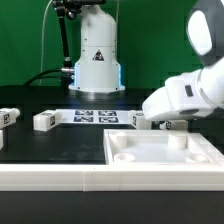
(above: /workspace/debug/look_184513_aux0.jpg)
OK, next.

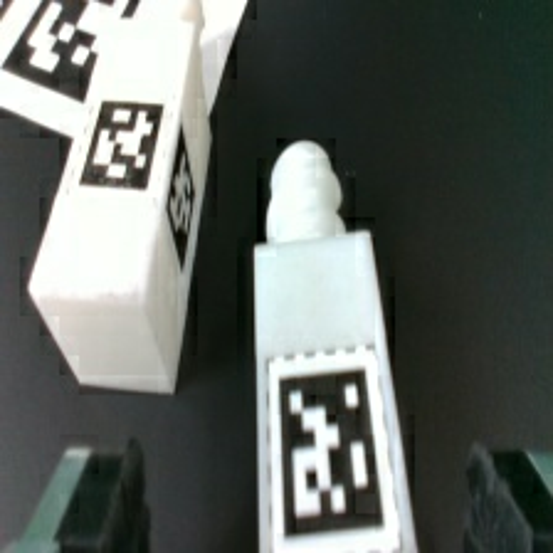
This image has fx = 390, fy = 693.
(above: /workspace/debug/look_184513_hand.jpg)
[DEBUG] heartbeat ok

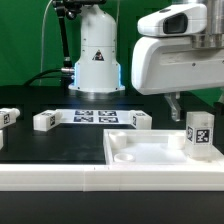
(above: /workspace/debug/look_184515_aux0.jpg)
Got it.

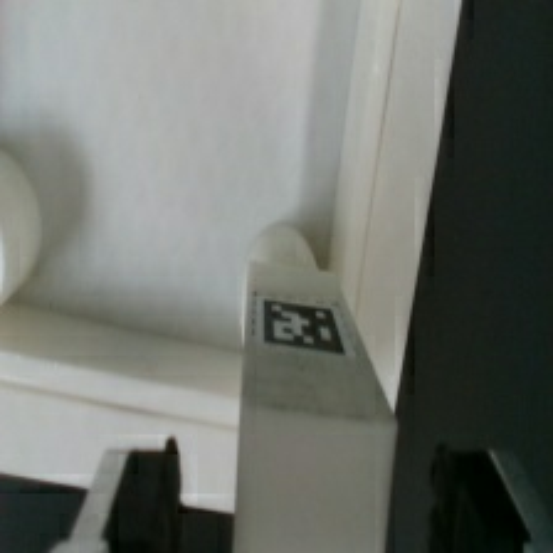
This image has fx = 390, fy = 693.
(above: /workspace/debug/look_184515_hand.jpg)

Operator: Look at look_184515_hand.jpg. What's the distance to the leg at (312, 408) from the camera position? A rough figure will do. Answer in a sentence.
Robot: The leg at (312, 408) appears at a camera distance of 3 in.
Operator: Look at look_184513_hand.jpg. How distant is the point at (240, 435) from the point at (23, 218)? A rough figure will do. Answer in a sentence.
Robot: Measured in 3D, the distance from the point at (23, 218) to the point at (240, 435) is 4 in.
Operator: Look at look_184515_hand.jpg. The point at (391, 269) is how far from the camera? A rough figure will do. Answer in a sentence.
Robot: The camera sees the point at (391, 269) at a depth of 6 in.
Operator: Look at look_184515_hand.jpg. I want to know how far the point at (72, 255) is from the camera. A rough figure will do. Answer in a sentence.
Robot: The point at (72, 255) lies at roughly 6 in from the camera.
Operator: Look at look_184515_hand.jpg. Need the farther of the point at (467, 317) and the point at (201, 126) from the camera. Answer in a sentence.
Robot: Comparing the point at (467, 317) with the point at (201, 126), the object at greater depth is the point at (467, 317).
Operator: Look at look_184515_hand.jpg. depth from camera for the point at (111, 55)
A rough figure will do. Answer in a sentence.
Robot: Measured from the camera, the point at (111, 55) is 6 in away.
